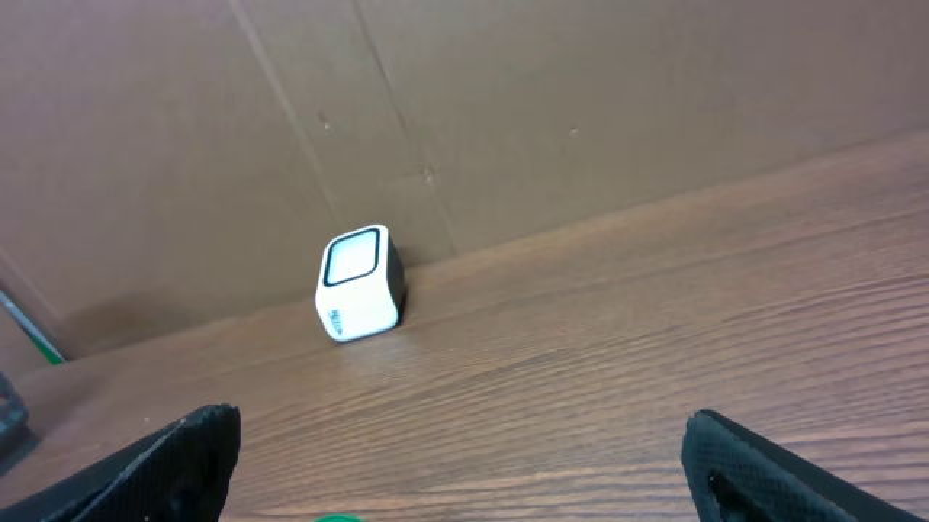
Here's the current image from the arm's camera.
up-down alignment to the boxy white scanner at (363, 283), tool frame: 17 centimeters down
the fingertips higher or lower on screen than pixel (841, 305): lower
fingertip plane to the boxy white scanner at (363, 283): 39 centimeters
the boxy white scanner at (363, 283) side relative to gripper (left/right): left
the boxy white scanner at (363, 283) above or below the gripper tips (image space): above
